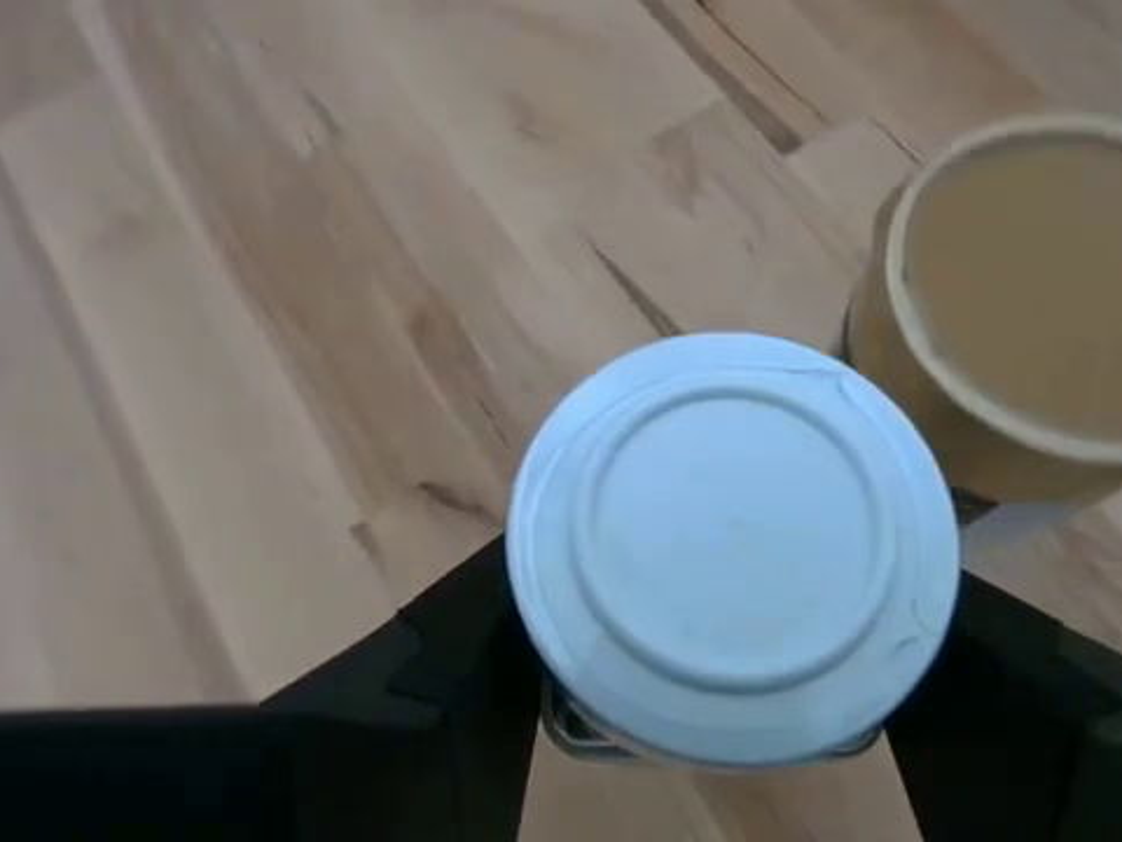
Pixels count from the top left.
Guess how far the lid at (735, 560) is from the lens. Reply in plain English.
The photo places the lid at (735, 560) at a depth of 7.2 cm.
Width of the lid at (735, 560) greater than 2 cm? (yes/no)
yes
